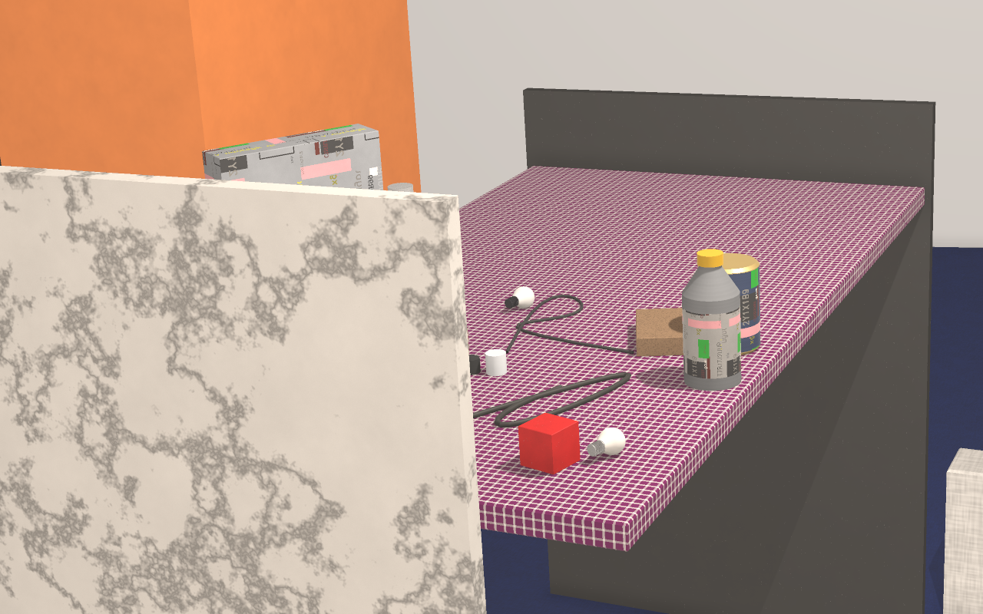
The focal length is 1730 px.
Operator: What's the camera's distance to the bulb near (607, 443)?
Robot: 5.9 feet
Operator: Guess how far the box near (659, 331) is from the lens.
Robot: 6.9 feet
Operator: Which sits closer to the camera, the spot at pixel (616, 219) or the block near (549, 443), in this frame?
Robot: the block near (549, 443)
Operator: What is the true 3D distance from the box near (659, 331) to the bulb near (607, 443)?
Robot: 1.1 feet
